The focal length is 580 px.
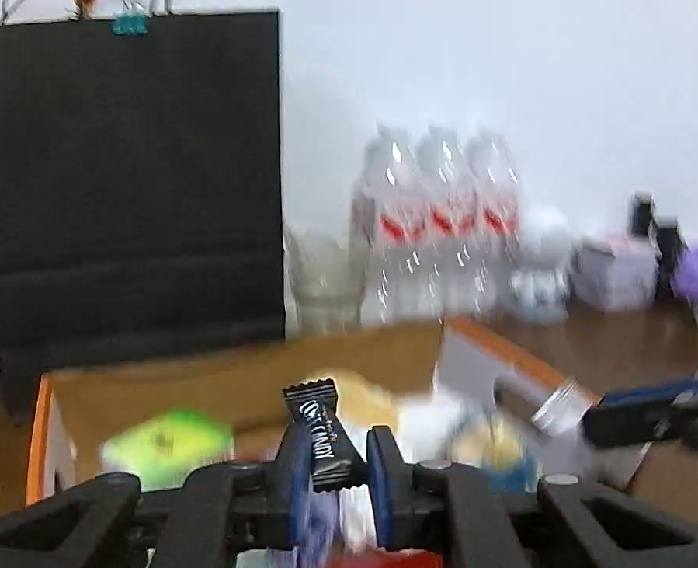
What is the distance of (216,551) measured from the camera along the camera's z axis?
0.234ft

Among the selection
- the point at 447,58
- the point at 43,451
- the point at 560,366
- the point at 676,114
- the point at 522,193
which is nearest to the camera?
the point at 43,451

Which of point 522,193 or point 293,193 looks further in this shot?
point 522,193

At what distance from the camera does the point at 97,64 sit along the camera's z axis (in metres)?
0.405

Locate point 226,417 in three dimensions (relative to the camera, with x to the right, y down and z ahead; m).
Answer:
(-0.094, 0.103, 0.433)

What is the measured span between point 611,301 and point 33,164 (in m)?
0.696

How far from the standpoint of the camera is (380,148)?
0.607 metres

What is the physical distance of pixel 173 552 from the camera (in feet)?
0.230

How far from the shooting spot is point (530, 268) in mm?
696

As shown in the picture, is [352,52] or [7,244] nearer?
[7,244]

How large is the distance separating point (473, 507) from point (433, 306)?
1.972ft

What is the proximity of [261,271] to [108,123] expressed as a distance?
0.179m

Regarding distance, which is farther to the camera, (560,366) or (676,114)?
(676,114)

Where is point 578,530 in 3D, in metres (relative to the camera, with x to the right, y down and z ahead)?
(0.034, 0.036, 0.075)

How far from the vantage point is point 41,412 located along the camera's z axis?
0.321 m

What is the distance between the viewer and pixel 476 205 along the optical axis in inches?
25.10

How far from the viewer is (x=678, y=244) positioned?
0.734 metres

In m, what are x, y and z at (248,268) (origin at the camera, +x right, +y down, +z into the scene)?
(-0.086, -0.013, 0.488)

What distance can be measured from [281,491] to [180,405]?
1.107ft

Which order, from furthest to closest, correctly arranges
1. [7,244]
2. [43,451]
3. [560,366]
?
1. [560,366]
2. [7,244]
3. [43,451]

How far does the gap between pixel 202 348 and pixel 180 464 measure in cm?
20.5

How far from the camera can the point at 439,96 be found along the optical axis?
2.097 ft

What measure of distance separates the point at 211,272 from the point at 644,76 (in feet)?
2.240
